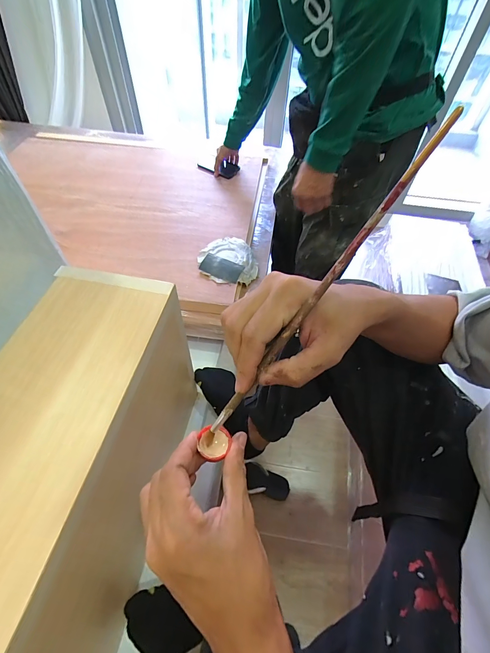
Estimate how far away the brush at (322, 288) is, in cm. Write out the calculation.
Edge pixels: (461, 106), (210, 432)
Physical span parallel to the image plane ~ 29.8 cm
Span in the image = sqrt((461 - 210)**2 + (432 - 106)**2) = 411 px
Focal length ~ 310 px
Depth = focal length * physical span / span in the image = 310 * 29.8 / 411 = 22.5 cm
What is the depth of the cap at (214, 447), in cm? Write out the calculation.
Edge pixels: (209, 425), (209, 462)
Physical span parallel to the image plane ~ 3.3 cm
Span in the image = 462 - 425 = 37 px
Depth = focal length * physical span / span in the image = 310 * 3.3 / 37 = 27.6 cm
